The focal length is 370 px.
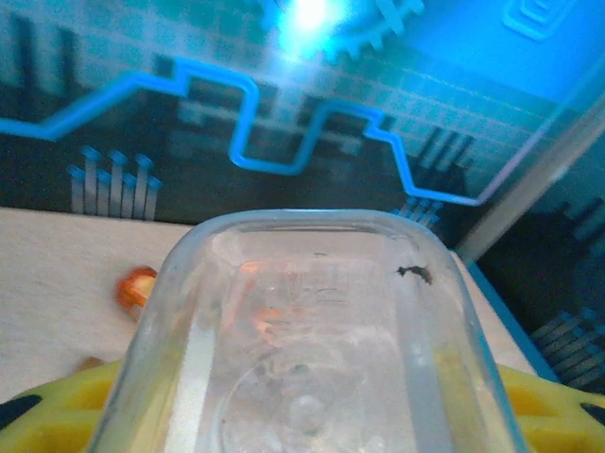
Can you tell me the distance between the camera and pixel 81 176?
563mm

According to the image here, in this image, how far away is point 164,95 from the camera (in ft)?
1.672

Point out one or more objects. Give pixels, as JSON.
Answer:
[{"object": "clear bottle", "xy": [302, 321]}]

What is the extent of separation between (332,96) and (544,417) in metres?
0.556

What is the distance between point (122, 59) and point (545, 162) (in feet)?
2.712

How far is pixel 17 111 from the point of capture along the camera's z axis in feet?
1.565

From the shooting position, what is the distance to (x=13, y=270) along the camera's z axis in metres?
0.499

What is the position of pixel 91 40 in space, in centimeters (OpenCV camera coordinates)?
(-25.6, -22.6, 44.1)

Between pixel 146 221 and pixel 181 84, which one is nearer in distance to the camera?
pixel 181 84

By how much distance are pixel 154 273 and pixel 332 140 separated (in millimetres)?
356

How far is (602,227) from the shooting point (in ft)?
2.302

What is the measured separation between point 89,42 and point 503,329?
89.1 centimetres

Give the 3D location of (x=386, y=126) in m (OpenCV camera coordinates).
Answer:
(0.146, -0.172, 0.639)

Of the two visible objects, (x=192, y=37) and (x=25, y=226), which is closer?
(x=192, y=37)

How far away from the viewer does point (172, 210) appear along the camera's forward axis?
652 mm

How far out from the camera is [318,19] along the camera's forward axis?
19.30 inches

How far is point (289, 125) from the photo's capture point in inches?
23.34
